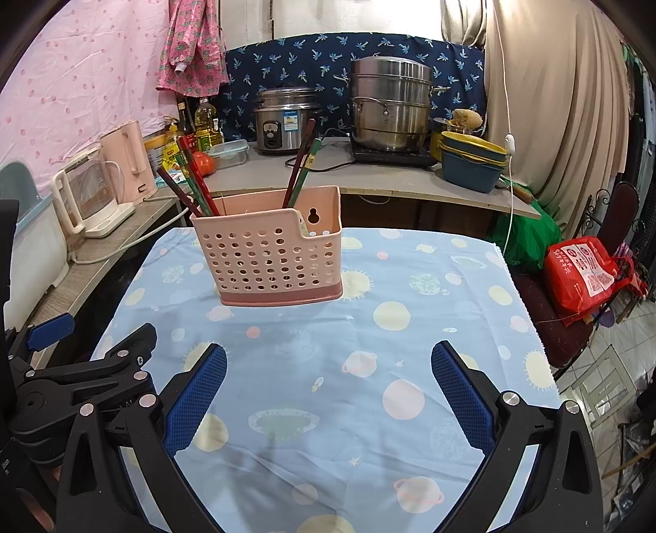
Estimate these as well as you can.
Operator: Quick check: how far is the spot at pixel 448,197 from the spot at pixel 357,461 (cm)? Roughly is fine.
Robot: Roughly 62 centimetres in a straight line.
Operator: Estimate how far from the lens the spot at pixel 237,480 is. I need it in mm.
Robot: Its depth is about 177 millimetres.
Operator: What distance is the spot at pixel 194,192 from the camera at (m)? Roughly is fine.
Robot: Close to 0.29 metres.
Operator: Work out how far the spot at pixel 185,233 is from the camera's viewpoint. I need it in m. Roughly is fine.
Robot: It's roughly 0.52 metres from the lens.
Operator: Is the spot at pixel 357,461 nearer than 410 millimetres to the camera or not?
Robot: Yep.
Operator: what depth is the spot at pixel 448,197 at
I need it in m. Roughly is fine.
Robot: Roughly 0.59 metres from the viewpoint.
